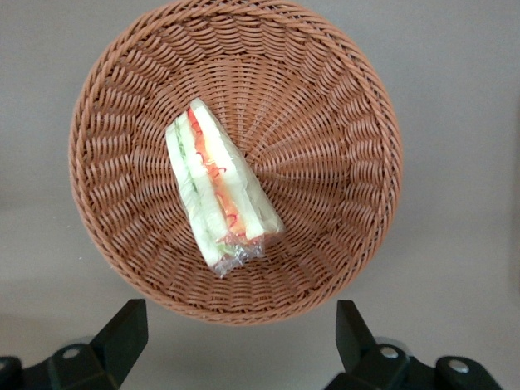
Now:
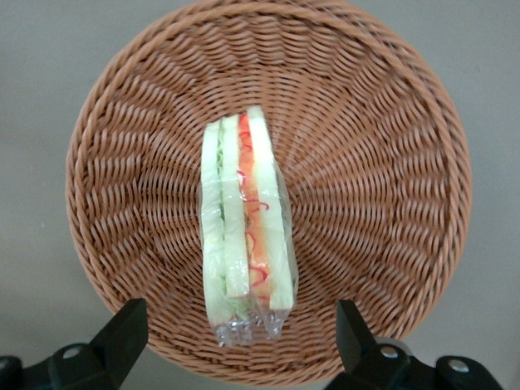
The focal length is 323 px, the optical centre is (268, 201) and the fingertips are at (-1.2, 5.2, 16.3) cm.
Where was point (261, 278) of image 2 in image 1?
[234, 220]
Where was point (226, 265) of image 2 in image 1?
[206, 220]
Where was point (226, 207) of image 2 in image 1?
[195, 181]
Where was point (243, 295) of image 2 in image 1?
[225, 236]
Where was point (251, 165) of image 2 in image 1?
[203, 144]
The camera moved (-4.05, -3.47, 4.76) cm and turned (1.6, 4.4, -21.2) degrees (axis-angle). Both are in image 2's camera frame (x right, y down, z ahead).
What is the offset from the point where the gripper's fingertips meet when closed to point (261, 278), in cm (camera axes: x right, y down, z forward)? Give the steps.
Same point in image 1: (234, 220)
Lens distortion: small
With the camera's turn undone = (234, 220) rotated by (-1.6, -4.4, 21.2) degrees = (203, 211)
Parallax in y = 211 - 278 = -67 px
Pixels from centre = 211 - 201 = 10 px
Depth = (focal length * move down - pixels from centre * move ahead) / parallax = (323 * (-3.47) - 10 * 4.76) / (-67) = (-1120.81 - 47.6) / (-67) = -1168.41 / (-67) = 17.4 cm
Right of the camera = (x - centre x) * depth / focal length = (261 - 268) * 17.4 / 323 = -0.4 cm
Down from the camera = (y - centre y) * depth / focal length = (278 - 201) * 17.4 / 323 = 4.1 cm
Offset = (right, down, depth) - fingertips = (-0.4, 4.1, 17.4) - (-1.2, 5.2, 16.3) = (0.8, -1.1, 1.1) cm
Would closing now pinch that exact spot? maybe
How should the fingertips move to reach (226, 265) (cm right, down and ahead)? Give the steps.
Same point in image 1: (206, 220)
Lens distortion: small
With the camera's turn undone = (206, 220) rotated by (-1.6, -4.4, 21.2) degrees = (176, 201)
Parallax in y = 201 - 265 = -64 px
Pixels from centre = 201 - 201 = 0 px
Depth = (focal length * move down - pixels from centre * move ahead) / parallax = (323 * (-3.47) - 0 * 4.76) / (-64) = (-1120.81 - 0) / (-64) = -1120.81 / (-64) = 17.5 cm
Right of the camera = (x - centre x) * depth / focal length = (226 - 268) * 17.5 / 323 = -2.3 cm
Down from the camera = (y - centre y) * depth / focal length = (265 - 201) * 17.5 / 323 = 3.5 cm
Offset = (right, down, depth) - fingertips = (-2.3, 3.5, 17.5) - (-1.2, 5.2, 16.3) = (-1.1, -1.7, 1.2) cm
Would closing now pinch that exact spot? maybe
